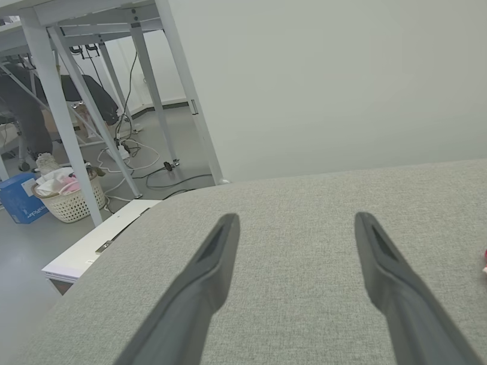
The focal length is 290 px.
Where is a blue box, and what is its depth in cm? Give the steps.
Position in the image: (25, 207)
Opposite edges: (11, 177), (30, 222)
Apparent span = sqrt((30 - 11)^2 + (222 - 177)^2) = 49 px
True span: about 22.8 cm
Distance = focal length * true span / apparent span = 290 * 22.8 / 49 = 134.9 cm
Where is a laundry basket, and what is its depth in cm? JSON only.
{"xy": [67, 207], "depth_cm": 125.7}
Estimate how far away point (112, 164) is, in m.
1.856
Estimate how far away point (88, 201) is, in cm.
105.5
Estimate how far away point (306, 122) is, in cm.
65.7
